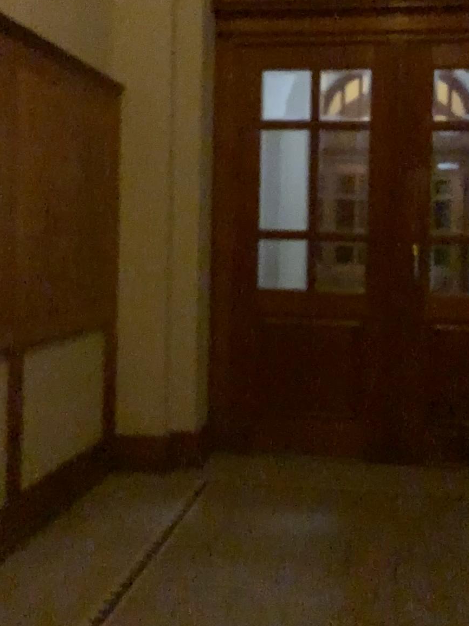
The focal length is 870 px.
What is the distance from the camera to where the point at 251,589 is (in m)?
3.43

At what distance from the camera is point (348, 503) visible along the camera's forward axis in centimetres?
452

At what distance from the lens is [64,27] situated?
4319mm

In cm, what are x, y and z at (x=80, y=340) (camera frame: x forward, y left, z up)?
(472, 82, -15)

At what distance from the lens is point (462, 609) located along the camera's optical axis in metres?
3.28

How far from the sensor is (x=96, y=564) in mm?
3657

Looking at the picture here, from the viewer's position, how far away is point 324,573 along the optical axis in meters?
3.60

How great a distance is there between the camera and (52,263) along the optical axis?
4.19 meters

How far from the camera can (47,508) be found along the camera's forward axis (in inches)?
168

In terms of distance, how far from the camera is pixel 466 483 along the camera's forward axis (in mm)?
4904
